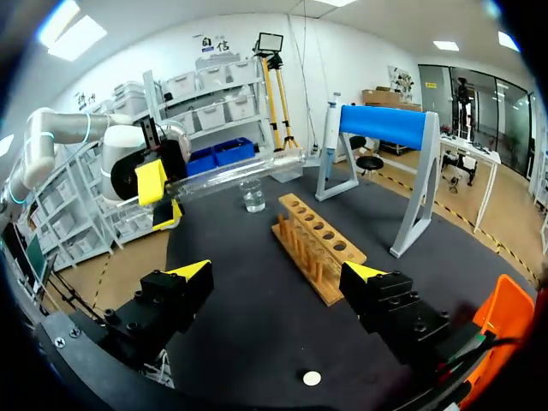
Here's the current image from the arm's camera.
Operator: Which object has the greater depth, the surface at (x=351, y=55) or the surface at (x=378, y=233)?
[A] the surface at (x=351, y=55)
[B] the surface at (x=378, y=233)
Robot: A
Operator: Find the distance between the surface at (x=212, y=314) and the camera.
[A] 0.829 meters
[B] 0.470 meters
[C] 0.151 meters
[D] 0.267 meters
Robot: D
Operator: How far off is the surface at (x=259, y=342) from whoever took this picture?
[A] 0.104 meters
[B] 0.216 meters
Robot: B
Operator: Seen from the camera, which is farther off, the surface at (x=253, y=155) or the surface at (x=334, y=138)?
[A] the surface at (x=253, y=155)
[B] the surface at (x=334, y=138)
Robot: A
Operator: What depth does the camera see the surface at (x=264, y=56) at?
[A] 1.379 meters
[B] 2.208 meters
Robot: A
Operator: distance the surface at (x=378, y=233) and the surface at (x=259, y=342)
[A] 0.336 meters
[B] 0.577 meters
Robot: A
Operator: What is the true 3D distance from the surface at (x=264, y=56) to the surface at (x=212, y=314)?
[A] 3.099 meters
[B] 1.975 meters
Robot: B
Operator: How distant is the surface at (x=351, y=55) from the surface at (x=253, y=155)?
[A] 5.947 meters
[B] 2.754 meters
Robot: B
